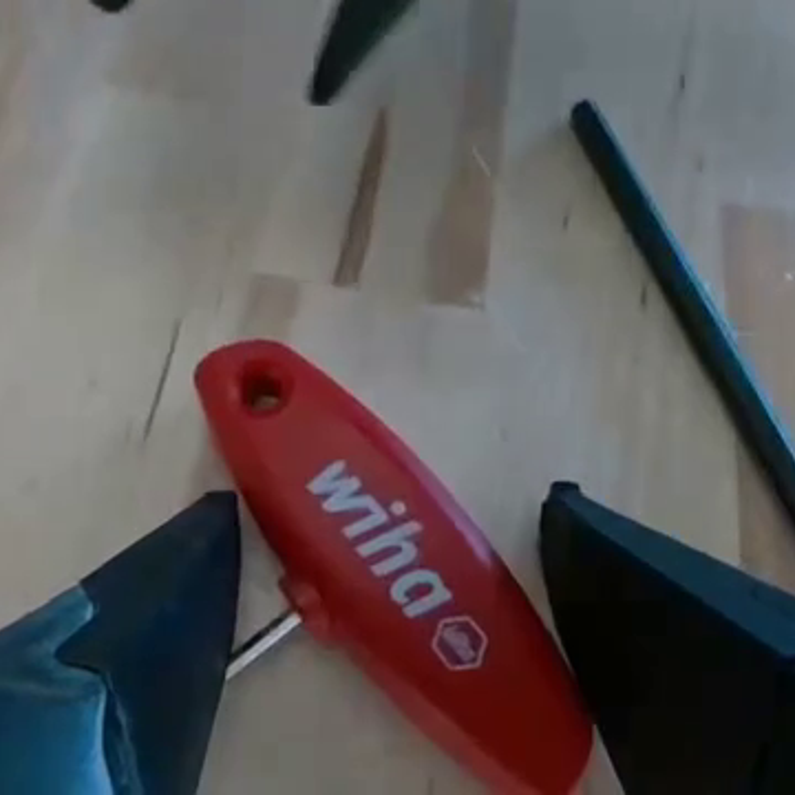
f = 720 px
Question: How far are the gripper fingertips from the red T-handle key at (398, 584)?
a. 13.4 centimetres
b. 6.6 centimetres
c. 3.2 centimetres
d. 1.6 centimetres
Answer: d

